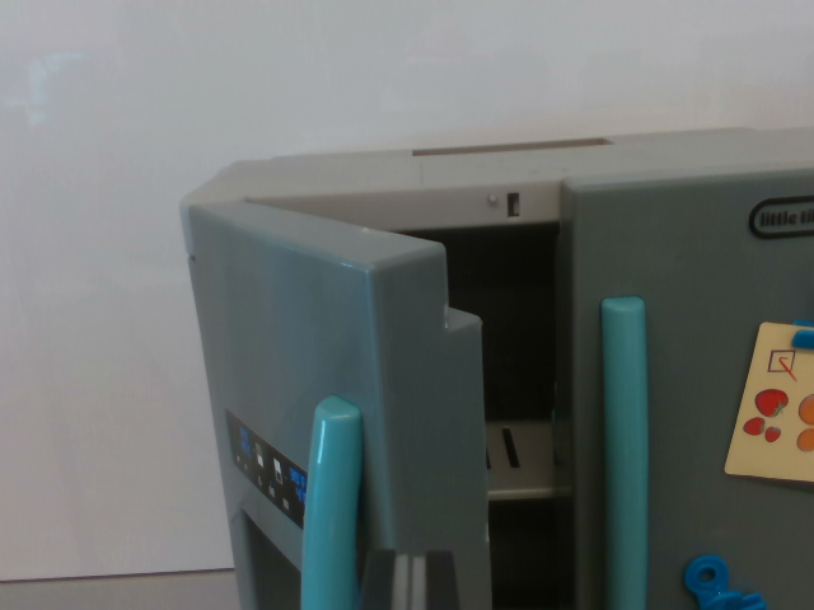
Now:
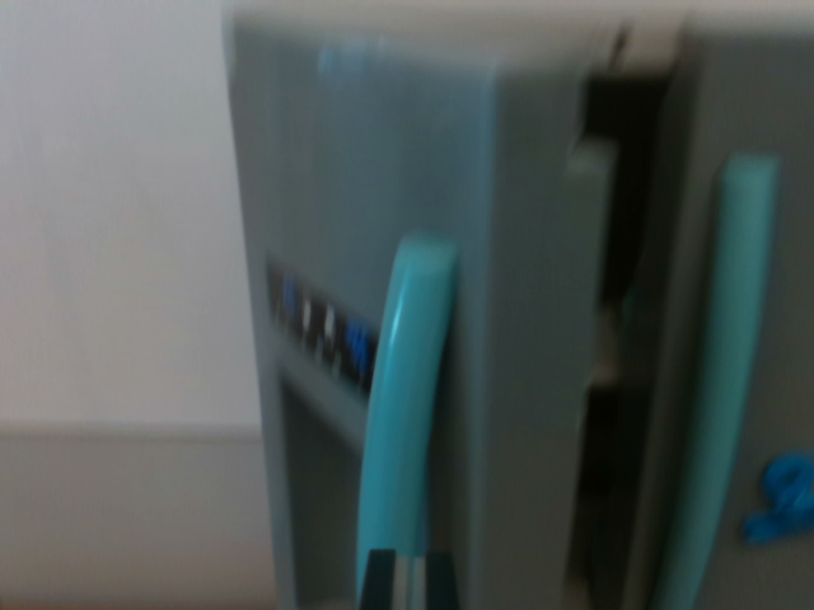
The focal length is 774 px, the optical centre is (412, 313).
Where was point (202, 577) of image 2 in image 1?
out of view
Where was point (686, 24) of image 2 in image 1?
[563, 183]
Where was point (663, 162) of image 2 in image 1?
[560, 298]
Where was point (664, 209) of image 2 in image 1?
[566, 338]
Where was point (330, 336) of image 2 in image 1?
[279, 477]
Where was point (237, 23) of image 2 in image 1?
[187, 214]
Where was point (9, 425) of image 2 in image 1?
[9, 574]
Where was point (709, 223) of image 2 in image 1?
[601, 350]
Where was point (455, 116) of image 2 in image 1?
[346, 301]
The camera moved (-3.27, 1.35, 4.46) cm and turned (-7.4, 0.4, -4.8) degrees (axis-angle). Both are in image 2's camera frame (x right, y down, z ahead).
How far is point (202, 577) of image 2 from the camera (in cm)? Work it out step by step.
Same point in image 1: out of view, so can't triangulate
Depth by eye ~ 67.9 cm
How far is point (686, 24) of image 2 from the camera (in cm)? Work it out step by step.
Same point in image 1: (563, 183)
Lens distortion: small
Corrected for the turn = (563, 183) rotated by (7.4, -0.4, 4.8) degrees = (577, 91)
Shift in x = 577 - 686 = -109 px
Pixels from centre = 577 - 412 = 165 px
Depth = (focal length * move right - pixels from centre * move ahead) / shift = (774 * (-3.27) - 165 * 4.46) / (-109) = (-2530.98 - 735.9) / (-109) = -3266.88 / (-109) = 30.0 cm
